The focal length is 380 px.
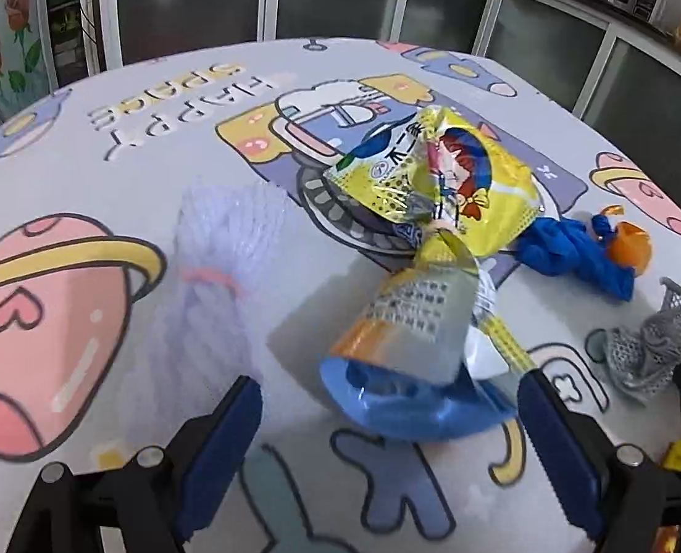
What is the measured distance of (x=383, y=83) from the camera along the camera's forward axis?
37.8 centimetres

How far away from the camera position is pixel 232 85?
0.336 meters

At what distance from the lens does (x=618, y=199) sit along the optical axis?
0.300m

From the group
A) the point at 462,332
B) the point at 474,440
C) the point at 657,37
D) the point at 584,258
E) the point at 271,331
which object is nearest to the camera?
the point at 462,332

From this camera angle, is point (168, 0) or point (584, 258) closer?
point (584, 258)

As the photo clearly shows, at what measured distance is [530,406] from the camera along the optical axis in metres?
0.096

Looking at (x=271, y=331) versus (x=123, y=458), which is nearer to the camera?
(x=123, y=458)

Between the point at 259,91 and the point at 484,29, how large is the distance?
1370 millimetres

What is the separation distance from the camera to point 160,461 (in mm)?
72

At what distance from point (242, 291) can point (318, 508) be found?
0.357 feet

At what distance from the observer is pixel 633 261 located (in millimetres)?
207

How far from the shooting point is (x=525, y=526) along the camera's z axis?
4.68 inches

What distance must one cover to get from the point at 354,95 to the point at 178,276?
256mm

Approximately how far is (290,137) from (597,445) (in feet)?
0.921

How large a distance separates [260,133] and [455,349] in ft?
0.775

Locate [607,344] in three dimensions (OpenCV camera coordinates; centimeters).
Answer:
(15.5, 4.1, 18.0)

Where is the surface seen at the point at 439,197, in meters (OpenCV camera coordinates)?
(0.048, -0.039, 0.178)

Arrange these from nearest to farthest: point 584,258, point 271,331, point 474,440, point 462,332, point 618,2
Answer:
point 462,332 → point 474,440 → point 271,331 → point 584,258 → point 618,2

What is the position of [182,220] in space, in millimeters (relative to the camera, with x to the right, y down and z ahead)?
(-96, -34, 213)

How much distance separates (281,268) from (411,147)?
0.094 metres

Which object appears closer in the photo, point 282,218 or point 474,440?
point 474,440

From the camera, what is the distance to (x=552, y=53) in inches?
40.18

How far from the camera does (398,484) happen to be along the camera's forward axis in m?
0.133
